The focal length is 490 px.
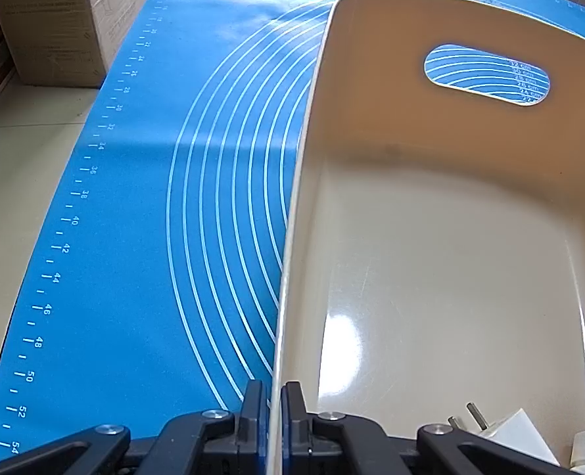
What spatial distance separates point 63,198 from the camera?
0.285 meters

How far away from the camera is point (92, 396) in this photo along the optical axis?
222 mm

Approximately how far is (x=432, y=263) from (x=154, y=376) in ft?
0.546

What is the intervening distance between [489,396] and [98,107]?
12.52 inches

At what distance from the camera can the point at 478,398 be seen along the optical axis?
23.6 cm

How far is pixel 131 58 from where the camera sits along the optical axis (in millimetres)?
362

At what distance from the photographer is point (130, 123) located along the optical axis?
323 mm

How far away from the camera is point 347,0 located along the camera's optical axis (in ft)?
0.736

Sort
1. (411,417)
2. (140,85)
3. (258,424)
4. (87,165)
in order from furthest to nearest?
1. (140,85)
2. (87,165)
3. (411,417)
4. (258,424)

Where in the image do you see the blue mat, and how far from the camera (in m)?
(170,214), 0.284 m

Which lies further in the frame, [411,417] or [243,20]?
[243,20]

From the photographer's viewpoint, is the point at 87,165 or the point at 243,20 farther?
the point at 243,20

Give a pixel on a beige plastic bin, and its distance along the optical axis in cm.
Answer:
(525, 267), 28.2 cm

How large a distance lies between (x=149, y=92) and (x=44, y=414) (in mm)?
233

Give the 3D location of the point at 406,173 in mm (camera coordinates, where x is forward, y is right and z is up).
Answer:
(310, 73, 42)

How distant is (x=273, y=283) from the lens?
264 millimetres

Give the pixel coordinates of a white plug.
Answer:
(515, 428)

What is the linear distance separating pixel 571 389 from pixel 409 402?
0.102 meters

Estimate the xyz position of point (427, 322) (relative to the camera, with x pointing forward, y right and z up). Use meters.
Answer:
(0.258, 0.074, -0.046)

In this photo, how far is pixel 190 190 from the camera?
0.964 feet
